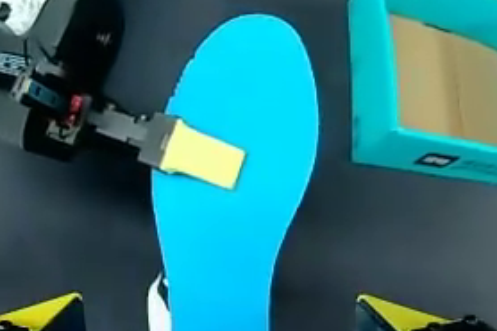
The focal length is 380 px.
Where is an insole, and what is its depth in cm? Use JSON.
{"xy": [245, 90], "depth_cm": 20.9}
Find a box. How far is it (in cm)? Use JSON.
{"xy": [469, 108], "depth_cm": 56.4}
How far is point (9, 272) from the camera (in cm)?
47.6
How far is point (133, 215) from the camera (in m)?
0.51
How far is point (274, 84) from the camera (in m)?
0.21
